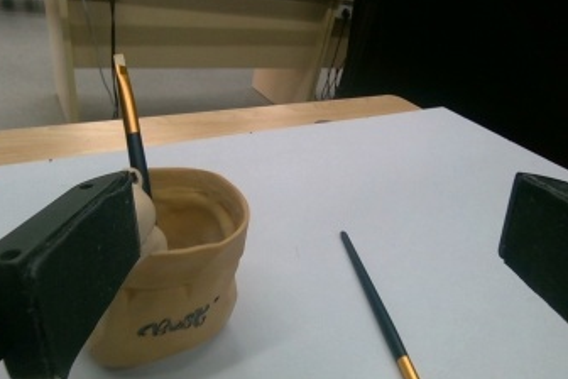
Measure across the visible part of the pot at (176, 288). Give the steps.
Actual size ~ 10.1 cm
Opposite edges: (150, 362), (213, 173)
Size in the image = sqrt((213 - 150)**2 + (362 - 173)**2) = 199 px
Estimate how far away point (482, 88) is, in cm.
113.7
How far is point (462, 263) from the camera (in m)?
0.30
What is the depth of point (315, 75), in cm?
191.9
